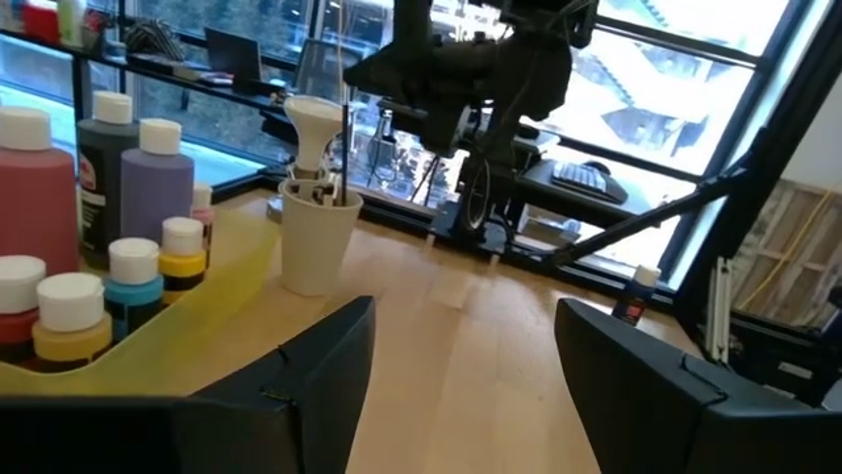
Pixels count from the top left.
the yellow tray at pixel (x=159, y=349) fingertip range: 0.26m
the blue paint bottle at pixel (x=136, y=281) left/right from fingers: Left 0.20m
the blue paint bottle at pixel (x=136, y=281) camera range: 0.27m
